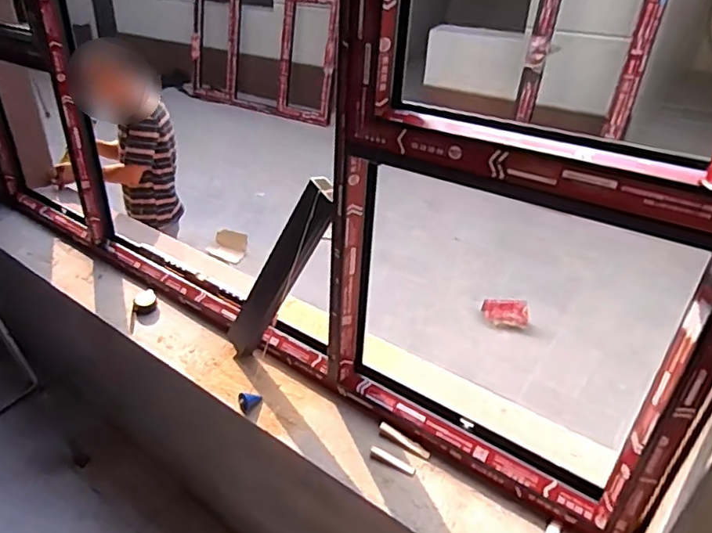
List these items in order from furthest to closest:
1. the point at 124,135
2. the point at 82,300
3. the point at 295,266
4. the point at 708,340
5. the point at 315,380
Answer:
the point at 124,135 → the point at 82,300 → the point at 315,380 → the point at 295,266 → the point at 708,340

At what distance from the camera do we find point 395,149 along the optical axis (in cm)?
103.8

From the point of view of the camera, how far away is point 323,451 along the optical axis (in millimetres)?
1320

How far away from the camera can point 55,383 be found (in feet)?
5.58

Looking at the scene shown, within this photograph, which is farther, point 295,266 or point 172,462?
point 172,462

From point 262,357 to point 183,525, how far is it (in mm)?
678

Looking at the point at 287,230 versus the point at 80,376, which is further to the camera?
the point at 80,376

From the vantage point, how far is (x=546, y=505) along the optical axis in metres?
1.24

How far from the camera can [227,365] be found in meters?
1.49

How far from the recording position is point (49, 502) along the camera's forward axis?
65.78 inches

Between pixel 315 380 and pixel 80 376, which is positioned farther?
pixel 80 376

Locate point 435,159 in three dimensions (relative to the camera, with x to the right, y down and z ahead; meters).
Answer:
(0.129, -0.186, 0.998)

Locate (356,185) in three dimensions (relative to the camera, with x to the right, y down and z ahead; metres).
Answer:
(-0.006, -0.166, 1.145)

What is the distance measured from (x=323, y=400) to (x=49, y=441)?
1.00 m

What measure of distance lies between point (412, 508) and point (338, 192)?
0.67 m

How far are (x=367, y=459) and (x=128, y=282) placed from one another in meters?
0.94

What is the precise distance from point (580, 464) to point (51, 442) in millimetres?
1529

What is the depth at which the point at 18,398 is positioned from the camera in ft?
5.32

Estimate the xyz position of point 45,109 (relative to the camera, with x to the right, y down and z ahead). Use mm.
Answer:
(-1291, -660, 2117)

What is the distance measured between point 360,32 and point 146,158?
169.3 centimetres

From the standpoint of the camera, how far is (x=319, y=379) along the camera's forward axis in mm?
1452

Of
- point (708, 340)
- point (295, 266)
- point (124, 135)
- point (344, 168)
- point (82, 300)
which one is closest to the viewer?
point (708, 340)

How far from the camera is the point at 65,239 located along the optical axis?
1.90m
